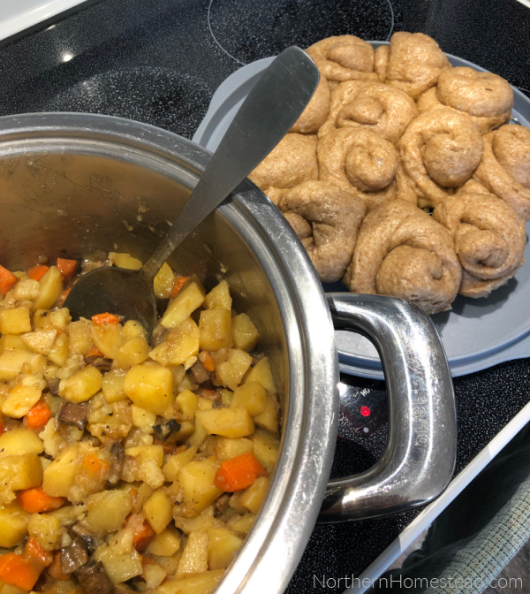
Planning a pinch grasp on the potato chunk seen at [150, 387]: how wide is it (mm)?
25 mm
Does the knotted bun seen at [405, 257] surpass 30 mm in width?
yes
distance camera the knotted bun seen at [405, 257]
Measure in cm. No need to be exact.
44 cm
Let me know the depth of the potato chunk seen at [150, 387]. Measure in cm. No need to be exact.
36 cm
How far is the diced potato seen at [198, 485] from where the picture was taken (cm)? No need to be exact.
34 cm
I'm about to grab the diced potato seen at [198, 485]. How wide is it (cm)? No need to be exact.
2 cm
